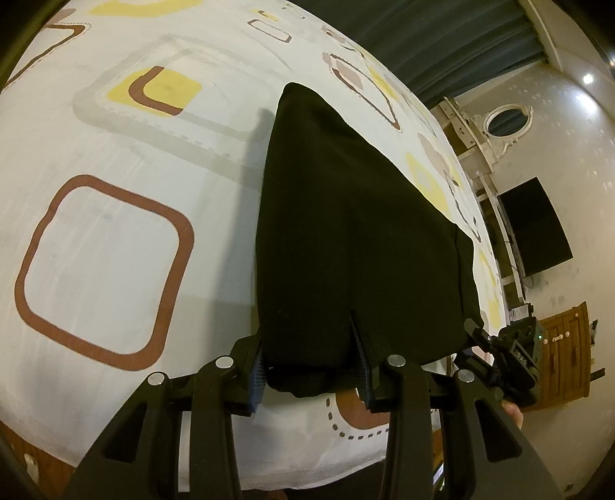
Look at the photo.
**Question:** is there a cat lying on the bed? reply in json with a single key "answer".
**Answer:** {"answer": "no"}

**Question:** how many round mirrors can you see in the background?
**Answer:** just one

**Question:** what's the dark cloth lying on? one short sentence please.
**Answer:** it's on a white sheet with brown, yellow and grey rounded square shapes.

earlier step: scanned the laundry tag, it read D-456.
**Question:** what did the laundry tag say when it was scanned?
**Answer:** D-456

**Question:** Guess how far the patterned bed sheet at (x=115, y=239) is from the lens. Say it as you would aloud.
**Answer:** ten centimetres

